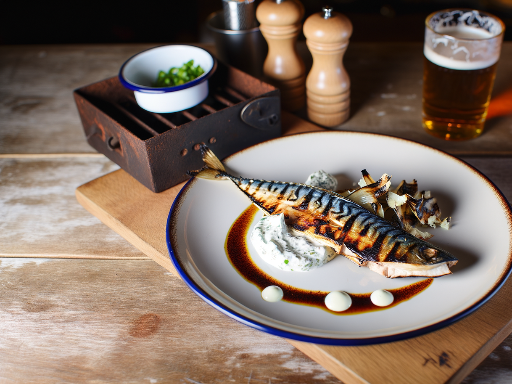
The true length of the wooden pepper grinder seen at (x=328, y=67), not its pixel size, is 120 mm.
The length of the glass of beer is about 127 mm.
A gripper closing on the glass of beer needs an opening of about 67 mm.
